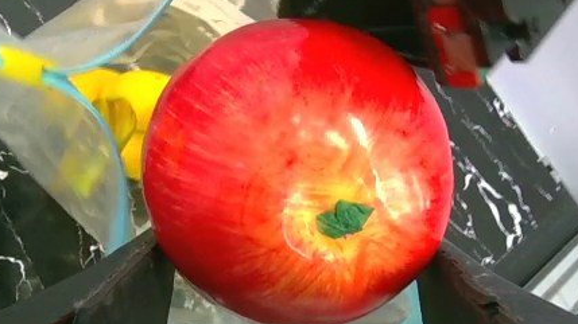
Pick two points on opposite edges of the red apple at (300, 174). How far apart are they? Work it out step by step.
Actual span ≈ 6.9 cm
Edges: (143, 174), (452, 174)
Span in the image = 452 - 143 = 309 px
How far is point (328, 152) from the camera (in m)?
0.105
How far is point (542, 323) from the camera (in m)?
0.085
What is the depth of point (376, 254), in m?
0.110
